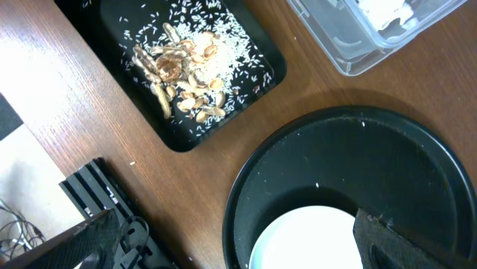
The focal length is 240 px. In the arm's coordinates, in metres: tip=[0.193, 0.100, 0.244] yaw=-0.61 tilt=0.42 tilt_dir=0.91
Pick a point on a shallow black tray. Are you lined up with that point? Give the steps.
Shallow black tray: at (383, 168)
Spot straight below the gripper: (234, 152)
Offset right in the picture ≈ 0.219 m
Offset up in the picture ≈ -0.022 m
Picture right, in the arm's axes = (cos(yaw), sin(yaw)) = (cos(-0.61), sin(-0.61)) = (0.820, -0.573)
Picture up, in the arm's axes = (-sin(yaw), cos(yaw)) = (0.573, 0.820)
Move = offset right × picture right + offset up × picture up = 0.219 × (0.820, -0.573) + (-0.022) × (0.573, 0.820) = (0.167, -0.144) m
Target = tip + move = (0.193, 0.100) + (0.167, -0.144) = (0.360, -0.044) m
Distance to move = √(0.167² + (-0.144)²) = 0.221 m
Lined up (within 0.02 m)? 0.221 ≥ 0.02, so no
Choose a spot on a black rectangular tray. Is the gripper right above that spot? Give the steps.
Black rectangular tray: at (101, 19)
Spot straight below the gripper: (234, 152)
Offset right in the picture ≈ -0.190 m
Offset up in the picture ≈ 0.188 m
Picture right, in the arm's axes = (cos(yaw), sin(yaw)) = (cos(-0.61), sin(-0.61)) = (0.820, -0.573)
Picture up, in the arm's axes = (-sin(yaw), cos(yaw)) = (0.573, 0.820)
Move = offset right × picture right + offset up × picture up = -0.190 × (0.820, -0.573) + 0.188 × (0.573, 0.820) = (-0.048, 0.263) m
Target = tip + move = (0.193, 0.100) + (-0.048, 0.263) = (0.145, 0.363) m
Distance to move = √((-0.048)² + 0.263²) = 0.267 m
Lined up (within 0.02 m)? 0.267 ≥ 0.02, so no
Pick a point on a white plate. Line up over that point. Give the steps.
White plate: at (307, 240)
Spot straight below the gripper: (234, 152)
Offset right in the picture ≈ 0.108 m
Offset up in the picture ≈ -0.130 m
Picture right, in the arm's axes = (cos(yaw), sin(yaw)) = (cos(-0.61), sin(-0.61)) = (0.820, -0.573)
Picture up, in the arm's axes = (-sin(yaw), cos(yaw)) = (0.573, 0.820)
Move = offset right × picture right + offset up × picture up = 0.108 × (0.820, -0.573) + (-0.130) × (0.573, 0.820) = (0.014, -0.168) m
Target = tip + move = (0.193, 0.100) + (0.014, -0.168) = (0.207, -0.068) m
Distance to move = √(0.014² + (-0.168)²) = 0.169 m
Lined up before moving (within 0.02 m)? 0.169 ≥ 0.02, so no
